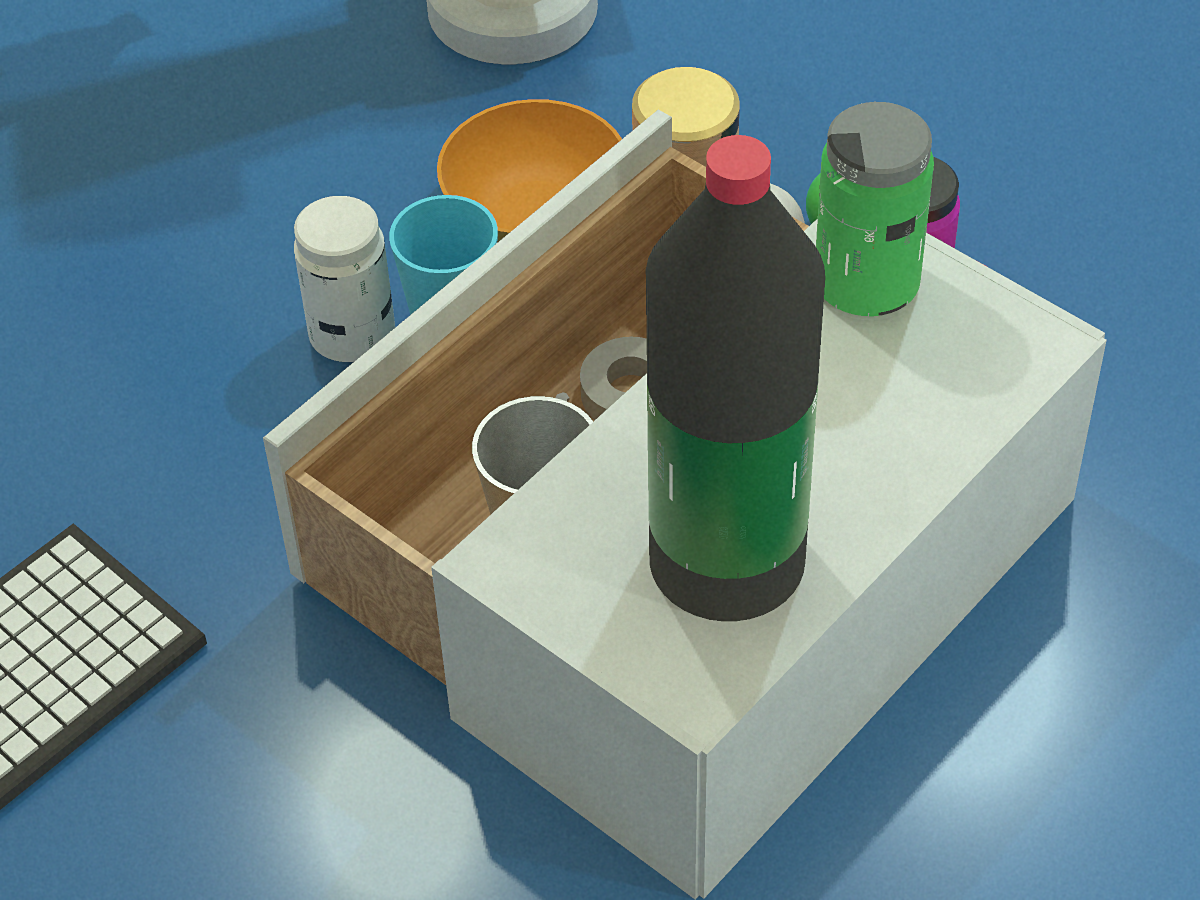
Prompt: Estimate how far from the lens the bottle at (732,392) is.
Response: 4.0 ft.

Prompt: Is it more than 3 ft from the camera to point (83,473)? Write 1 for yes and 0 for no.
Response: 1

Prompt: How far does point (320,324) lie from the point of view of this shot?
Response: 5.4 ft.

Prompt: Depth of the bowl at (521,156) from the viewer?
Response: 5.9 ft.

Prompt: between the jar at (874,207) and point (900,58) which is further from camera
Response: Point (900,58).

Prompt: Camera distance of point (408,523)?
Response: 5.2 ft.

